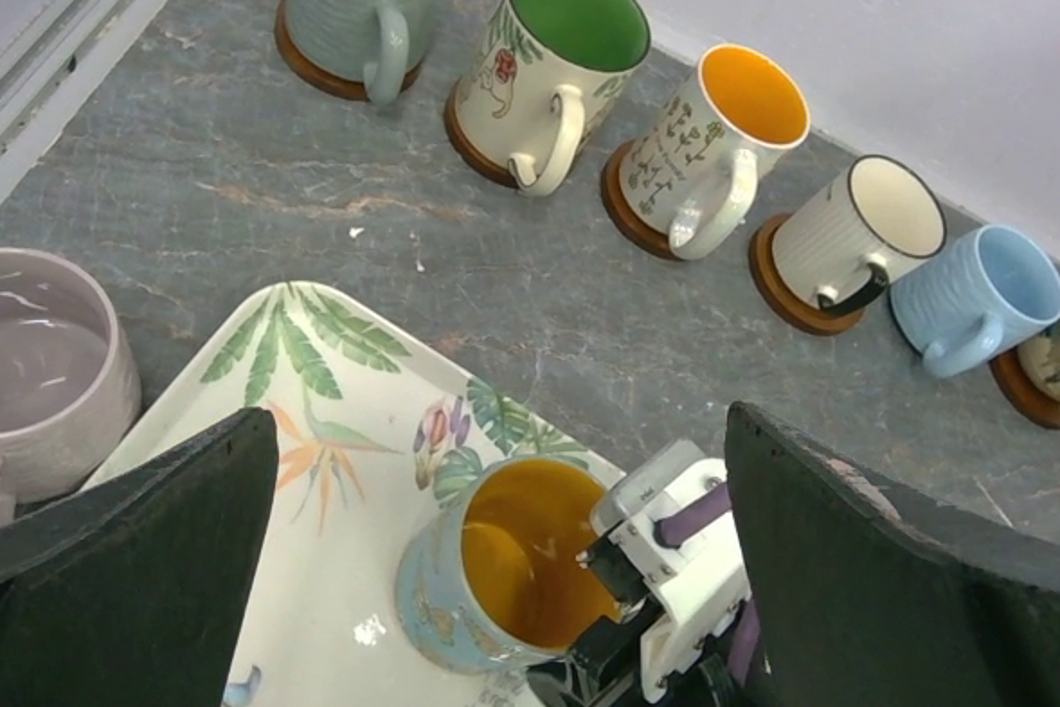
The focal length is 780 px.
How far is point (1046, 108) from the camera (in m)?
0.690
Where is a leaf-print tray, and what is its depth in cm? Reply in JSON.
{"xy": [396, 425], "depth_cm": 45.5}
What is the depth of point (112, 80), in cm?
49.2
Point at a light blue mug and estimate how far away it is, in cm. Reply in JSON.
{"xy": [985, 294], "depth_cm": 58.0}
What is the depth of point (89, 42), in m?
0.522
